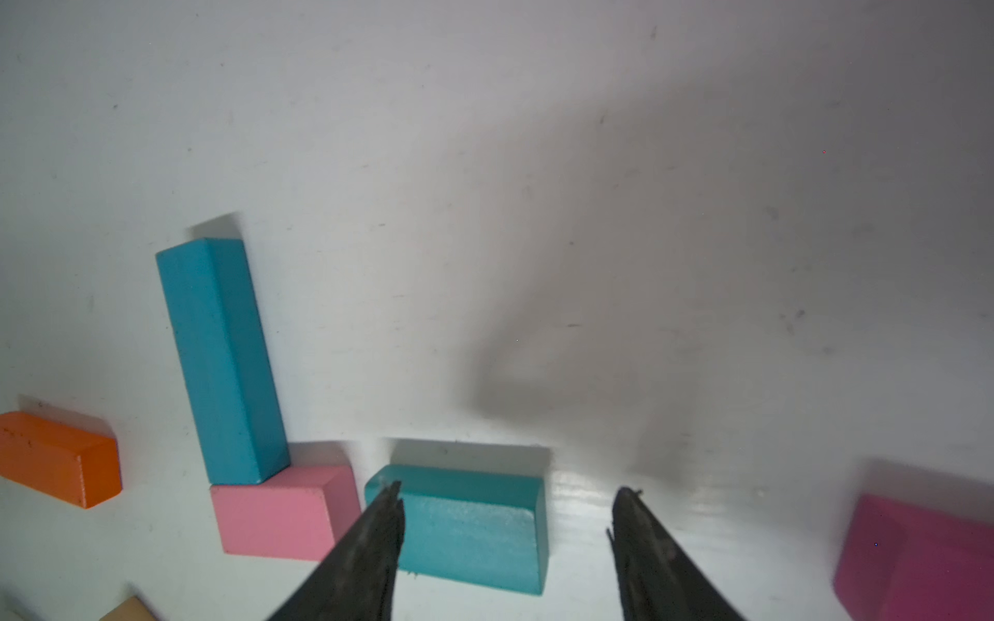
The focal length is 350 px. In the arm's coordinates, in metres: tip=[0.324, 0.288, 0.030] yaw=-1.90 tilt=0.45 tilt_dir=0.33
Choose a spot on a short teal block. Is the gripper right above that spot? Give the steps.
Short teal block: at (478, 535)
Going straight down, the gripper lands at: (531, 464)
Offset right in the picture ≈ -0.014 m
Offset up in the picture ≈ -0.018 m
Picture right, in the arm's axes = (cos(yaw), sin(yaw)) = (cos(-1.90), sin(-1.90)) = (-0.323, -0.946)
Picture up, in the arm's axes = (-sin(yaw), cos(yaw)) = (0.946, -0.323)
Move = offset right · picture right + offset up · picture up = -0.014 · (-0.323, -0.946) + (-0.018) · (0.946, -0.323) = (-0.013, 0.019) m
Target = tip + move = (0.324, 0.288) + (-0.013, 0.019) = (0.311, 0.307) m
Distance to move = √((-0.013)² + 0.019²) = 0.023 m
Lined up (within 0.02 m)? 0.023 ≥ 0.02, so no
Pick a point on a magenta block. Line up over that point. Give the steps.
Magenta block: at (281, 518)
Going straight down, the gripper lands at: (531, 464)
Offset right in the picture ≈ -0.091 m
Offset up in the picture ≈ -0.027 m
Picture right, in the arm's axes = (cos(yaw), sin(yaw)) = (cos(-1.90), sin(-1.90)) = (-0.323, -0.946)
Picture up, in the arm's axes = (-sin(yaw), cos(yaw)) = (0.946, -0.323)
Move = offset right · picture right + offset up · picture up = -0.091 · (-0.323, -0.946) + (-0.027) · (0.946, -0.323) = (0.004, 0.095) m
Target = tip + move = (0.324, 0.288) + (0.004, 0.095) = (0.328, 0.383) m
Distance to move = √(0.004² + 0.095²) = 0.095 m
Lined up before the move (within 0.02 m)? 0.095 ≥ 0.02, so no
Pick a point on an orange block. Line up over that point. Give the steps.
Orange block: at (84, 477)
Going straight down, the gripper lands at: (531, 464)
Offset right in the picture ≈ -0.207 m
Offset up in the picture ≈ -0.032 m
Picture right, in the arm's axes = (cos(yaw), sin(yaw)) = (cos(-1.90), sin(-1.90)) = (-0.323, -0.946)
Picture up, in the arm's axes = (-sin(yaw), cos(yaw)) = (0.946, -0.323)
Move = offset right · picture right + offset up · picture up = -0.207 · (-0.323, -0.946) + (-0.032) · (0.946, -0.323) = (0.037, 0.206) m
Target = tip + move = (0.324, 0.288) + (0.037, 0.206) = (0.361, 0.494) m
Distance to move = √(0.037² + 0.206²) = 0.209 m
Lined up before the move (within 0.02 m)? 0.209 ≥ 0.02, so no
